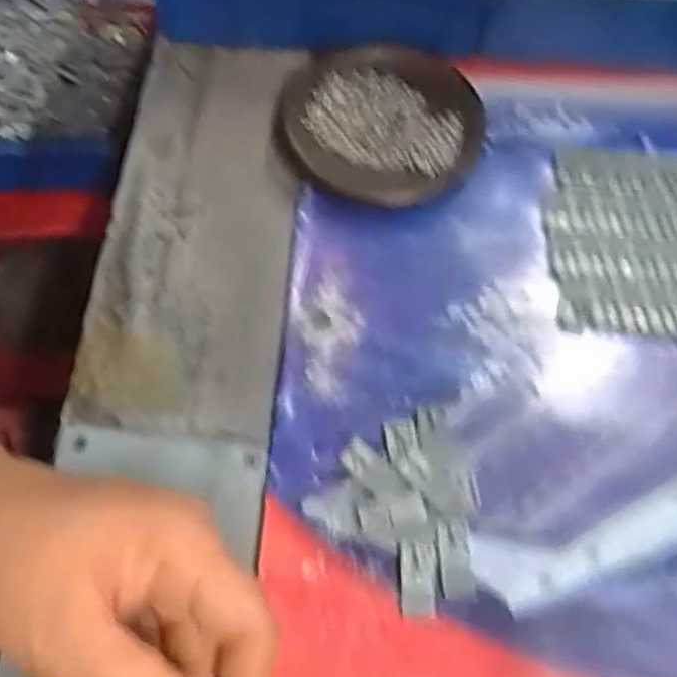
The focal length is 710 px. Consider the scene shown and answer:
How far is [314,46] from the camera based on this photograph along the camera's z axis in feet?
1.41

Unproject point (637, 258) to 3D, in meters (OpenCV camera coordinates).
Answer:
(0.153, -0.043, 0.369)

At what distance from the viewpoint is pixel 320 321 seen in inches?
14.02

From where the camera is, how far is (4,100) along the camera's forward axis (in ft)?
1.98

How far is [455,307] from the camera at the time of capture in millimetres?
360

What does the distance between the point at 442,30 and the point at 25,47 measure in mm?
435

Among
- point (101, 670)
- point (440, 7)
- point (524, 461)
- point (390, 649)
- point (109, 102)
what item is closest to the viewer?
point (101, 670)

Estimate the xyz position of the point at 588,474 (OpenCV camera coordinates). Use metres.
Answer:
(0.110, 0.058, 0.329)

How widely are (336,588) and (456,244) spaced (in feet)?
0.59

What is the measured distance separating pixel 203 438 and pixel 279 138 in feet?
0.58

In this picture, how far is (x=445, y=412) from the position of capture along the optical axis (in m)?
0.34

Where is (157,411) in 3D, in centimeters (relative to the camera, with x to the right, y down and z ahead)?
(-8.5, 3.2, 33.6)

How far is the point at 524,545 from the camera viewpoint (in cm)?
31.5

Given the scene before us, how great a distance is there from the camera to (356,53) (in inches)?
16.33

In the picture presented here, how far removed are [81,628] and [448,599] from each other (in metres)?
0.15

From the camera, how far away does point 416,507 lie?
0.32 meters

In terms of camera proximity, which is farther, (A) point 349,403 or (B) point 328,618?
(A) point 349,403

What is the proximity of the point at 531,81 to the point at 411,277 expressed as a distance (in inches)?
6.11

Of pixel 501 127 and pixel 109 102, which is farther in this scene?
pixel 109 102

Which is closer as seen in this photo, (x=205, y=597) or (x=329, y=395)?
(x=205, y=597)

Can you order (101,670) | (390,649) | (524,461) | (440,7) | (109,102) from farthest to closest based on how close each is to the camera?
(109,102)
(440,7)
(524,461)
(390,649)
(101,670)

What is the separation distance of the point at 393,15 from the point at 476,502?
0.874 ft

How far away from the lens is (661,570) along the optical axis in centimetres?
31.3
